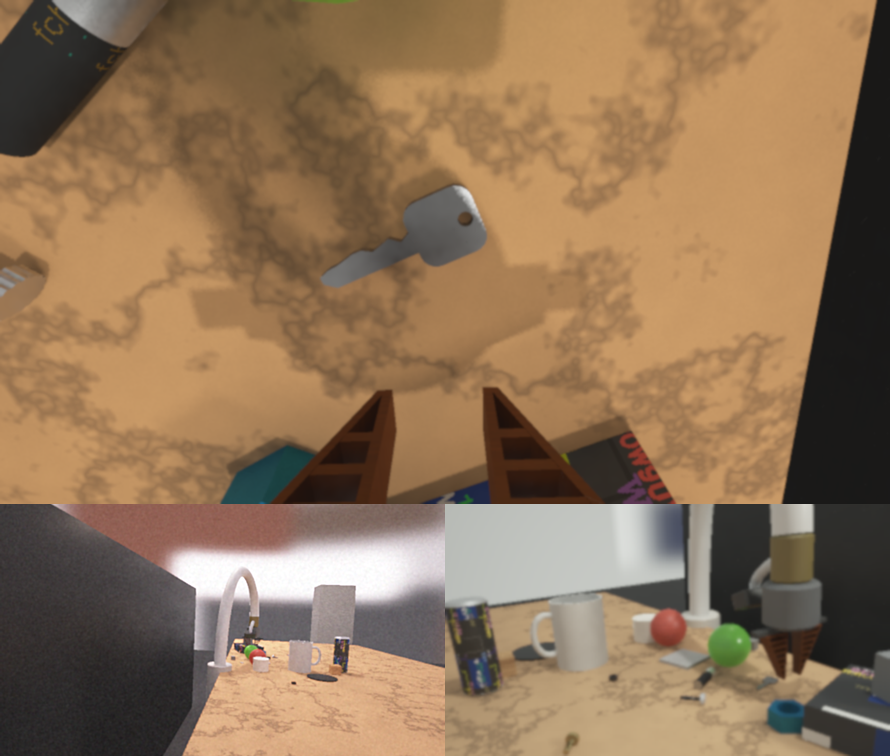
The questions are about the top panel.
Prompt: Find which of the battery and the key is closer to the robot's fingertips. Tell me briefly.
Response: Nearer: the key

